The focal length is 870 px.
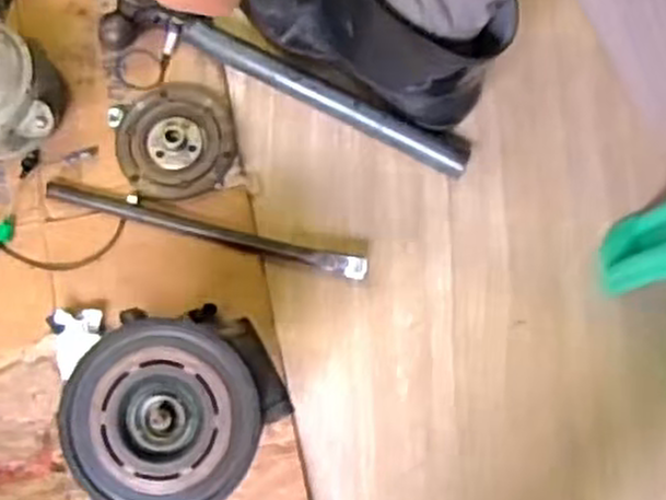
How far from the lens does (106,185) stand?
0.72m

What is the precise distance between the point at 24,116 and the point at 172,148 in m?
0.12

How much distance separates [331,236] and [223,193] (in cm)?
9.7

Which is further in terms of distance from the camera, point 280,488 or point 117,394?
point 280,488

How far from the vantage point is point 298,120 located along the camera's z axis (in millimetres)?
750

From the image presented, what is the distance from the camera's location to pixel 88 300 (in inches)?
27.47

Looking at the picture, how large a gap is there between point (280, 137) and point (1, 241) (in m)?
0.25

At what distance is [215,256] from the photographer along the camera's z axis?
2.309 ft

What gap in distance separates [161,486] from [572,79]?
1.619 ft

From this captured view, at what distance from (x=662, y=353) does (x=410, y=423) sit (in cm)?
21.3

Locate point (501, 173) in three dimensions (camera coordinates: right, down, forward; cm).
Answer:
(14.2, -6.5, 74.8)

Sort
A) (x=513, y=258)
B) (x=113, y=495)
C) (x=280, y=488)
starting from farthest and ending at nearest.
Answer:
(x=513, y=258)
(x=280, y=488)
(x=113, y=495)

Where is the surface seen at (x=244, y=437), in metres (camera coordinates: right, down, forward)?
(-0.051, 0.107, 0.497)

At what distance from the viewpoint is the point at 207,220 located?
0.71 metres

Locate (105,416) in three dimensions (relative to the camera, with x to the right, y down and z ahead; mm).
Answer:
(-130, 95, 489)

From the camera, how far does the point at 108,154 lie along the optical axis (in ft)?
2.37

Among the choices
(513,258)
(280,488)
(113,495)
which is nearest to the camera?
(113,495)

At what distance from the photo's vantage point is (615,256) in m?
0.71

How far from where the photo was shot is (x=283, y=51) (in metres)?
0.73

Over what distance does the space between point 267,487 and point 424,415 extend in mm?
136

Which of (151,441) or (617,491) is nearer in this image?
(151,441)

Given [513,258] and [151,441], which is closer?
[151,441]

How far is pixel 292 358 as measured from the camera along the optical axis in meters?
0.70
